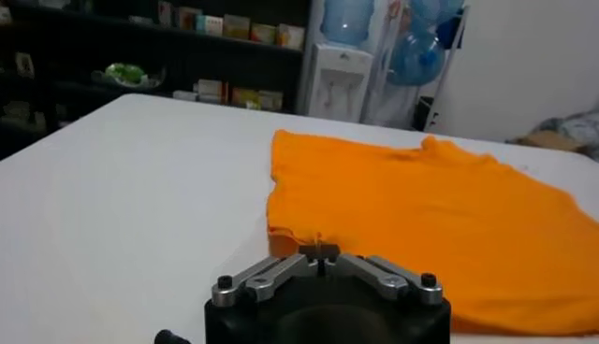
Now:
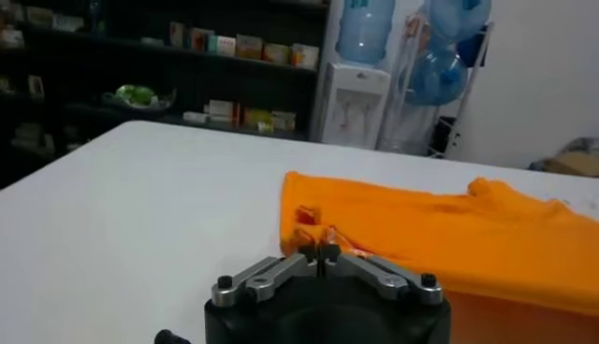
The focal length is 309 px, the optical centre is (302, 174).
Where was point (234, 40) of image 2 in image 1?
[221, 20]
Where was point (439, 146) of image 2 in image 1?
[419, 125]
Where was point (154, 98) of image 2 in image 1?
[144, 77]
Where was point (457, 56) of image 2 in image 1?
[436, 39]
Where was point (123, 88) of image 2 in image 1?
[112, 66]
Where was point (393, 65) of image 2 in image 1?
[376, 47]
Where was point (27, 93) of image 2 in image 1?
[15, 70]
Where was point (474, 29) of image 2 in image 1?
[452, 12]
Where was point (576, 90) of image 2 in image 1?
[547, 72]
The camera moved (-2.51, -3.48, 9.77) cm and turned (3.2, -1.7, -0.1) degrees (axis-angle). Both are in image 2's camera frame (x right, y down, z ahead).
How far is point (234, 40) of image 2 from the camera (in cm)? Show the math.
Same point in image 1: (221, 20)
Lens distortion: small
Corrected for the turn = (221, 20) rotated by (-3.2, 1.7, 0.1) degrees = (233, 42)
Parallax in y = 42 - 40 = 2 px, too small to triangulate
Depth by eye ≈ 171.6 cm
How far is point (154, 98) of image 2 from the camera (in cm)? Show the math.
Same point in image 1: (144, 77)
Lens distortion: small
Corrected for the turn = (144, 77) rotated by (-3.2, 1.7, 0.1) degrees = (158, 97)
Parallax in x = 158 - 154 = 4 px, too small to triangulate
Depth by eye ≈ 165.9 cm
